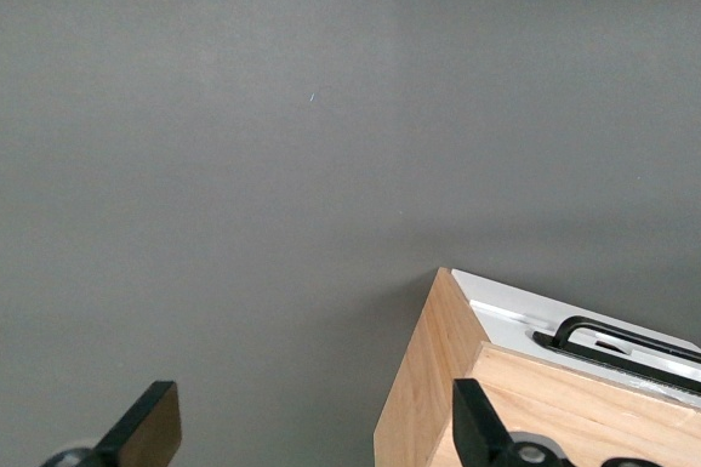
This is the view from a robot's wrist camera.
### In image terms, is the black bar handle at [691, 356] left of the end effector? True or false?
False

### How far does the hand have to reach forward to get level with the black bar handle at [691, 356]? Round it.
~27 centimeters

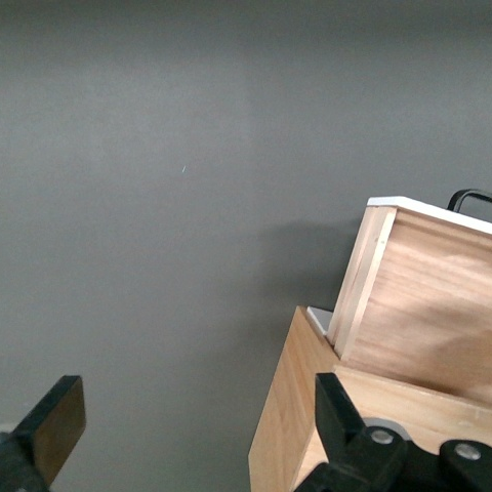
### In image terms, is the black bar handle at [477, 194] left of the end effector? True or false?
False

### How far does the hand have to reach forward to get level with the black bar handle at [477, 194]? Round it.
~27 centimeters

